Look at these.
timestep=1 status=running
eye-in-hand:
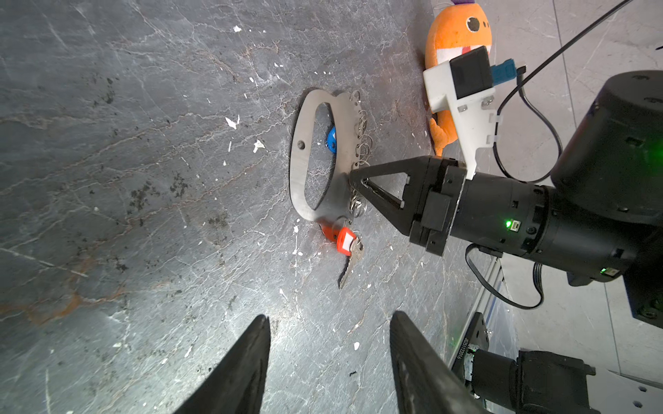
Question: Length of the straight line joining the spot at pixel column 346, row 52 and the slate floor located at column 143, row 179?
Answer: Around 25 centimetres, point to point.

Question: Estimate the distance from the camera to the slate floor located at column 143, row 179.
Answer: Depth: 14 centimetres.

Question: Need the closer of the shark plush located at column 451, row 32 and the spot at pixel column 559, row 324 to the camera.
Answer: The shark plush located at column 451, row 32 is nearer the lens.

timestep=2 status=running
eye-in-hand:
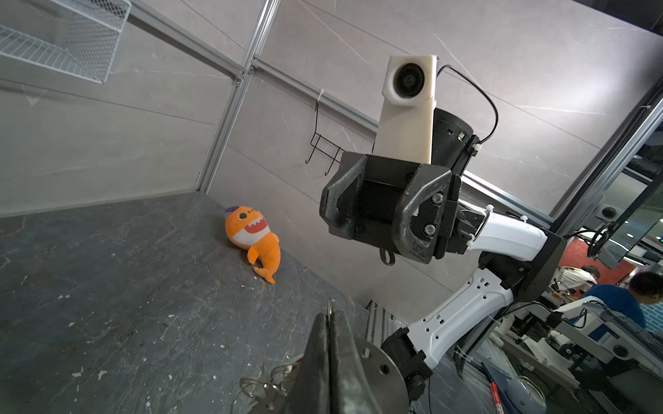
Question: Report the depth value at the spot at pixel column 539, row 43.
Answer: 59 centimetres or so.

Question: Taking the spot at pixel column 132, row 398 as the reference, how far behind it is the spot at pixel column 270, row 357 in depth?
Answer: 14 centimetres.

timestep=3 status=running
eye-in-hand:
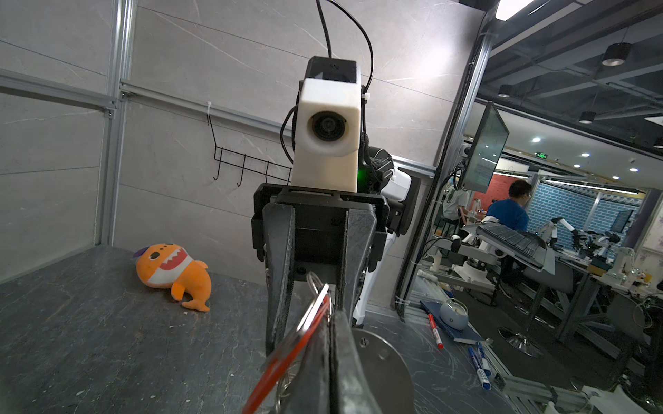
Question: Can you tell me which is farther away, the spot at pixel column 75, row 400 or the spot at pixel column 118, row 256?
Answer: The spot at pixel column 118, row 256, by depth.

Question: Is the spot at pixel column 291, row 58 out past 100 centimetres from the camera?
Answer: Nope

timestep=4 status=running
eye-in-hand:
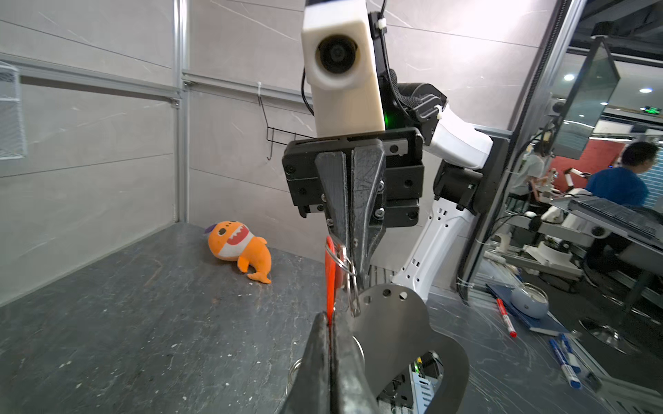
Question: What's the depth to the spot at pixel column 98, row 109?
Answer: The spot at pixel column 98, row 109 sits about 56 centimetres away.

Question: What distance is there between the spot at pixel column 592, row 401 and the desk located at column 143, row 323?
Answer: Somewhere around 94 centimetres.

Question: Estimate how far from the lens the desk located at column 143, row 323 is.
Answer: Its depth is about 46 centimetres.

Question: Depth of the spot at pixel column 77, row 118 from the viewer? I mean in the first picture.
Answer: The depth is 12 centimetres.

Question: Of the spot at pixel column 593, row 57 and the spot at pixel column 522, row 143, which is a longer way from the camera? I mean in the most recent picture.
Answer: The spot at pixel column 522, row 143 is further.

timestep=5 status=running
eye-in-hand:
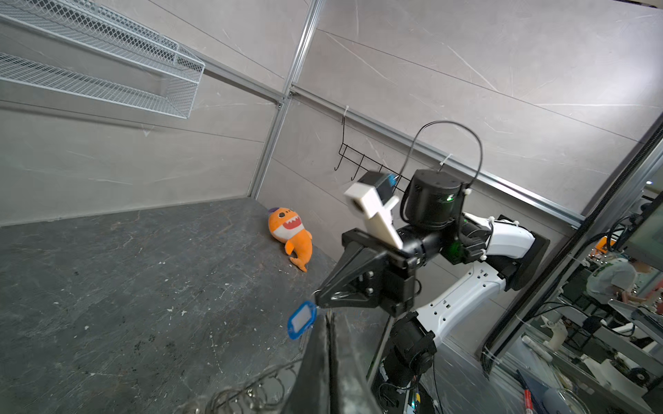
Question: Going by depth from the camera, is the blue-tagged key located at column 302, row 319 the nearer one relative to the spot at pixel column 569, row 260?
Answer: Yep

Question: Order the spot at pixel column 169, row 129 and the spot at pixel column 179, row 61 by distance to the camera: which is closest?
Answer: The spot at pixel column 179, row 61 sits closer.

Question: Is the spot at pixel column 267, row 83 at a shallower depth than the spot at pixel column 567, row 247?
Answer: Nope

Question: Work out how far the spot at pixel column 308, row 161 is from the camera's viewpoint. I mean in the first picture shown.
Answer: The camera is 22 centimetres from the spot at pixel column 308, row 161.

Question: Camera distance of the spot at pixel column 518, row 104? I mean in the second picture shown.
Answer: It's about 62 centimetres away.

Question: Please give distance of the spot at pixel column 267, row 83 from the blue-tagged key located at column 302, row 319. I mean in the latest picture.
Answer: The distance is about 82 centimetres.

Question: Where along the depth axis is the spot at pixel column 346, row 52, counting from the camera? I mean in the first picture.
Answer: 28 centimetres, roughly.

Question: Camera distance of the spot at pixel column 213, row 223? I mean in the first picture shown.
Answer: I'd say 16 centimetres.

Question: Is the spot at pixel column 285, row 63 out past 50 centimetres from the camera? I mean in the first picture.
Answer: Nope

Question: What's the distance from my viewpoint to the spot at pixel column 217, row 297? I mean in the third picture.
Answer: 65 centimetres or so.

